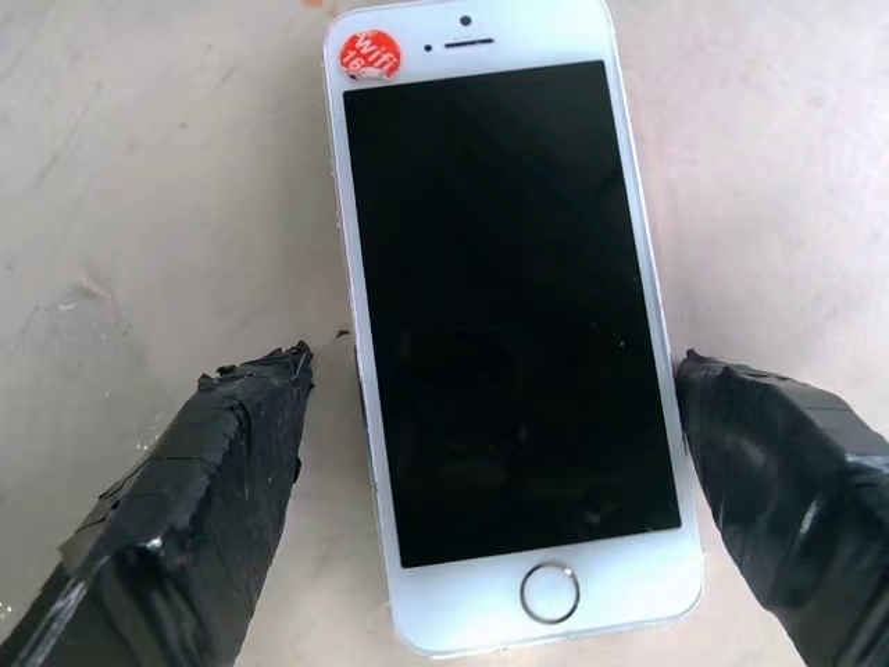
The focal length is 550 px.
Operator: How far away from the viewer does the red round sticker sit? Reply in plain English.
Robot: Seen from the camera, the red round sticker lies at a depth of 10.0 cm.
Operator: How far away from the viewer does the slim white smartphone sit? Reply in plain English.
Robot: Seen from the camera, the slim white smartphone lies at a depth of 9.1 cm.
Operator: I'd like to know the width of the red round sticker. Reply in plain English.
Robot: The true width of the red round sticker is 1.1 cm.
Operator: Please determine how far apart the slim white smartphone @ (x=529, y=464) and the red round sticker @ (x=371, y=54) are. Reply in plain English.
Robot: Going straight from the slim white smartphone @ (x=529, y=464) to the red round sticker @ (x=371, y=54) covers 7.8 cm.
